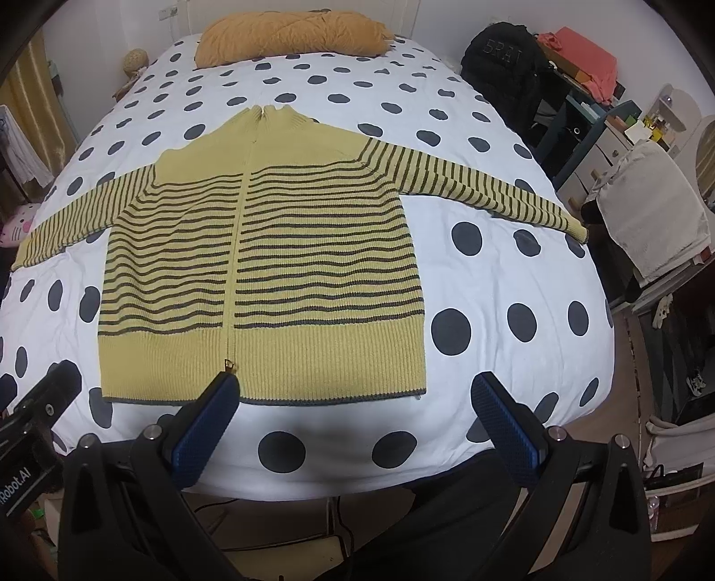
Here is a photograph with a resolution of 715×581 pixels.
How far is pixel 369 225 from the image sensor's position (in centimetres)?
40.9

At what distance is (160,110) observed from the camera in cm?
55.9

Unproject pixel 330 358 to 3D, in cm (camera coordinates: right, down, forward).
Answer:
(-3.0, 7.7, 32.6)

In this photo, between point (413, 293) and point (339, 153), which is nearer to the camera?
point (413, 293)

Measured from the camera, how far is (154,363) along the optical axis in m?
0.287

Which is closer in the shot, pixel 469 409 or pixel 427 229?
pixel 469 409

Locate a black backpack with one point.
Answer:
(505, 67)

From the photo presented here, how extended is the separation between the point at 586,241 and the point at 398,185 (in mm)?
447

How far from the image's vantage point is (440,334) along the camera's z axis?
0.353m

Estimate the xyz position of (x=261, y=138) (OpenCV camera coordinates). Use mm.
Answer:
(-194, -325, 484)

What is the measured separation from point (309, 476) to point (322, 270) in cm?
28.0

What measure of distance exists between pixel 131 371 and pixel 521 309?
1.942 feet

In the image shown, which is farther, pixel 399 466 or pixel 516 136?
pixel 516 136

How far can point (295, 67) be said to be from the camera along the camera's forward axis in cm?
71.9

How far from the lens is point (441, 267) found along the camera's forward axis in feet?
1.306

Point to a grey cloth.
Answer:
(653, 210)

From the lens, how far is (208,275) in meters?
0.354

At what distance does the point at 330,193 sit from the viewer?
43.1 cm

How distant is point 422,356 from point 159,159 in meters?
0.646
